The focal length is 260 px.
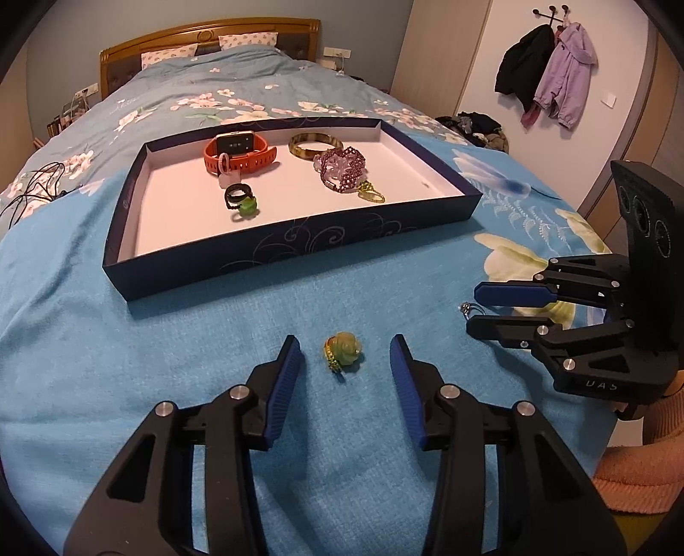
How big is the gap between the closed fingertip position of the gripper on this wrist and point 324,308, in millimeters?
26

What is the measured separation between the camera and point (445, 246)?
20.3 cm

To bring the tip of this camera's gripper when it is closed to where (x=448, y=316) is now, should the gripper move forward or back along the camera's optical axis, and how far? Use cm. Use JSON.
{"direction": "forward", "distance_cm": 2.8}

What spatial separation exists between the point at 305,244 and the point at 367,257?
0.143 feet

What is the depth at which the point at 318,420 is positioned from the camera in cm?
10.7

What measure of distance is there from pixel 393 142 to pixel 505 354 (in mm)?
278

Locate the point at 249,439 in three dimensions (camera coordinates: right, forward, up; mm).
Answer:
(-28, 62, -47)

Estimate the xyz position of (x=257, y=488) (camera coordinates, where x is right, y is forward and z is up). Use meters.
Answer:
(-0.037, 0.080, -0.090)

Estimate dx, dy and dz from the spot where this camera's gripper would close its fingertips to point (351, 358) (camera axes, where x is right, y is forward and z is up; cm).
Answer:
(0.3, -0.6, -0.6)

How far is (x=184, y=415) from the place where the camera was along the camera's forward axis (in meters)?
0.066

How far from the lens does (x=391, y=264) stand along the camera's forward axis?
17.9 cm

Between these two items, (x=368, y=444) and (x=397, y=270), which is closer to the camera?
(x=368, y=444)

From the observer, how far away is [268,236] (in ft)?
0.466

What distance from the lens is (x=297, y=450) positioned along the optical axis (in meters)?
0.095

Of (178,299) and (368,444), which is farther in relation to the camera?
(178,299)

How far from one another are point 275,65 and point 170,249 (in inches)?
68.39

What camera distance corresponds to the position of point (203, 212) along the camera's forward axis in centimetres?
17.9

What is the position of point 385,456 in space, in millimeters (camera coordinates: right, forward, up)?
(19, 100, -83)

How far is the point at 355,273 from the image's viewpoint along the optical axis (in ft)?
0.550

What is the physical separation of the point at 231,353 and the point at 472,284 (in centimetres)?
16.7

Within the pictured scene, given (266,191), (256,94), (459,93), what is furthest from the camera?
(459,93)

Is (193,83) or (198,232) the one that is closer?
(198,232)

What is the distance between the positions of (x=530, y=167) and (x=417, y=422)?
1.803 metres

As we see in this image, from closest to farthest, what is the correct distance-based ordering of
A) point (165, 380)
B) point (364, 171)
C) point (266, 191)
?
point (165, 380), point (266, 191), point (364, 171)

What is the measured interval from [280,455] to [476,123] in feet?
6.095

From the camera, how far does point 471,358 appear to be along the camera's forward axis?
141 mm

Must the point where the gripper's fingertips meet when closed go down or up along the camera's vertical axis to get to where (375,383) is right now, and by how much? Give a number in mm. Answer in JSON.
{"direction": "down", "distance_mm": 19}
